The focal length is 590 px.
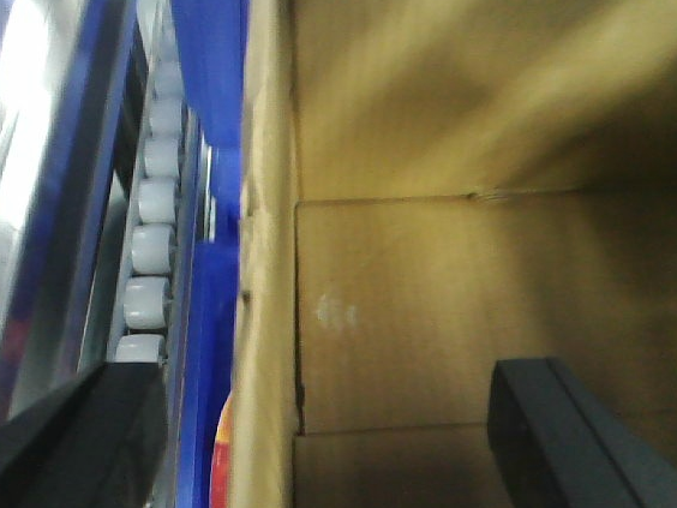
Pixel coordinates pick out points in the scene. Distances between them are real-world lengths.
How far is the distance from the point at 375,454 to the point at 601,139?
20.7 centimetres

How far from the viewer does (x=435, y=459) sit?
0.303 metres

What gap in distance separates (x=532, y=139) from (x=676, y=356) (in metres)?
0.142

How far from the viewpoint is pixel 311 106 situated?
0.284 metres

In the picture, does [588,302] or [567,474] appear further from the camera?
[588,302]

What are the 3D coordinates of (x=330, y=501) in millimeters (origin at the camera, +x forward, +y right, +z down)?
(289, -4, 117)

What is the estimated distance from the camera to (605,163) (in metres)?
0.353

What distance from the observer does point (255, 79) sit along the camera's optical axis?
12.5cm

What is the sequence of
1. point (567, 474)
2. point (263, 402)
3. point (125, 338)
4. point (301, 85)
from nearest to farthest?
point (567, 474)
point (263, 402)
point (301, 85)
point (125, 338)

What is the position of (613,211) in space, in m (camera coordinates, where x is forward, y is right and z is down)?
(0.374, 0.170, -0.026)

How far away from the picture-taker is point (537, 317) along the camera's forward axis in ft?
1.108

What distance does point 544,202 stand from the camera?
372mm

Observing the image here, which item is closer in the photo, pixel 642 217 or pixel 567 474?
pixel 567 474

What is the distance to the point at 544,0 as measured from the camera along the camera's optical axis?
0.757 ft

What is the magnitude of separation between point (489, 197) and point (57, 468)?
32.5 cm

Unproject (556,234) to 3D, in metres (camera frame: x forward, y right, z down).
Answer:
(0.362, 0.131, -0.012)

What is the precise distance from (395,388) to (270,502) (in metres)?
0.227

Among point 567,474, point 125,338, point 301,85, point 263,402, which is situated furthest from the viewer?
point 125,338

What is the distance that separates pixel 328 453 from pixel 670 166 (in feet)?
0.861

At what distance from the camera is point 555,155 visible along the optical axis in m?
0.338

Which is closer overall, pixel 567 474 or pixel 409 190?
pixel 567 474

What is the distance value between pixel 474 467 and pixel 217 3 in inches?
10.65

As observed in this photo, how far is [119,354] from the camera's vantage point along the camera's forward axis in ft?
1.136
